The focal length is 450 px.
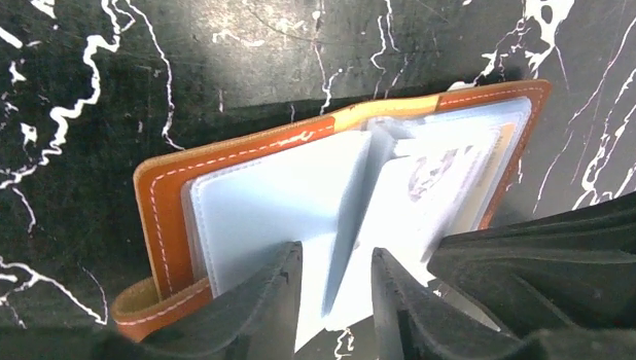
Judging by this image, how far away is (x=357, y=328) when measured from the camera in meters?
0.225

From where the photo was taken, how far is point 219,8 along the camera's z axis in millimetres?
108

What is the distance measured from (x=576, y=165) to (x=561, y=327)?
0.401ft

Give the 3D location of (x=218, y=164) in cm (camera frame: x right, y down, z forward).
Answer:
(-2.7, -0.4, 12.3)

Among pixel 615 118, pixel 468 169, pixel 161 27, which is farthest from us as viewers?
pixel 615 118

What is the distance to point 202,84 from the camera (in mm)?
116

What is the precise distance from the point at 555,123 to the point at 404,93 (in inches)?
4.03

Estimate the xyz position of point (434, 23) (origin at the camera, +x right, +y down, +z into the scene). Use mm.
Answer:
(37, -49, 141)

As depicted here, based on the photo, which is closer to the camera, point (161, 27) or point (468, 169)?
point (161, 27)

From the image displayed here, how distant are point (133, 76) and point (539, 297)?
0.500 feet

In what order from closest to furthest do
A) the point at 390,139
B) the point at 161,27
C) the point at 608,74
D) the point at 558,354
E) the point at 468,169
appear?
the point at 558,354, the point at 161,27, the point at 390,139, the point at 468,169, the point at 608,74

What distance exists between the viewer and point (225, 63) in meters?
0.116

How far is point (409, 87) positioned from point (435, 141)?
0.021m

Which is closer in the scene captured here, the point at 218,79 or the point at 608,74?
the point at 218,79

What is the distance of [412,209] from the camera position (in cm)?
16.1

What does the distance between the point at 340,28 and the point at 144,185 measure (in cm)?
6.7

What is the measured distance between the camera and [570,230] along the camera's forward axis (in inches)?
6.08

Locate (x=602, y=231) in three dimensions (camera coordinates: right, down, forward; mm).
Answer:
(97, 18, 145)

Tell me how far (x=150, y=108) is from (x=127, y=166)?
17 millimetres

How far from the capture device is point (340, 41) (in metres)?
0.128

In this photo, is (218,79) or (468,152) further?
(468,152)

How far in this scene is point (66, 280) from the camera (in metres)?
0.128

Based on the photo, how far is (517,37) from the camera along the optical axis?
16.2 centimetres
